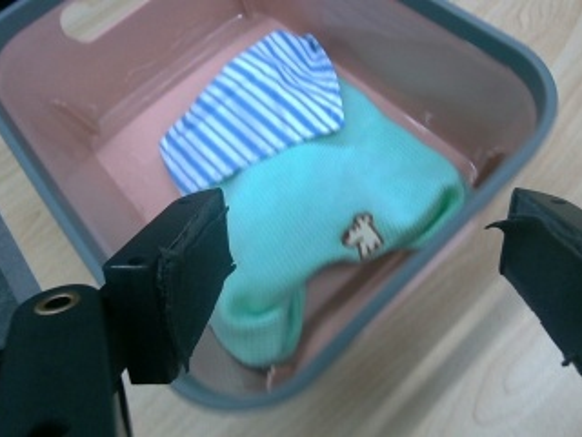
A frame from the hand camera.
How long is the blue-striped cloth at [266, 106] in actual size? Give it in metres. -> 0.119
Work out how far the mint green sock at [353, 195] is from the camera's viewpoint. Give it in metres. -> 0.213
